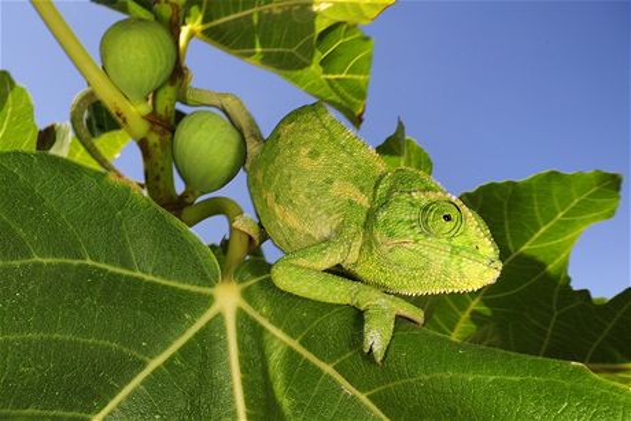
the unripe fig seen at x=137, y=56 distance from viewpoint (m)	0.44
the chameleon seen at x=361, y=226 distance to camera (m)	0.41
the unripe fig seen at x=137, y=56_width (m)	0.03
